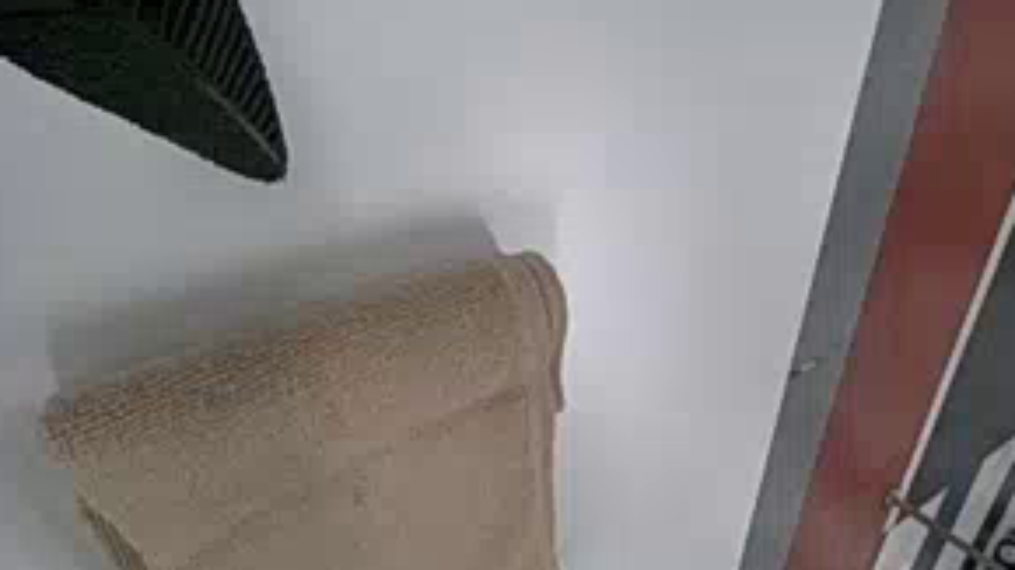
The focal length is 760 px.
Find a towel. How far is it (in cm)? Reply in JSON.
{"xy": [316, 459], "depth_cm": 29.5}
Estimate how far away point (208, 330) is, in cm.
26.1
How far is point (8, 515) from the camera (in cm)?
24.6
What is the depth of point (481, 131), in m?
0.289
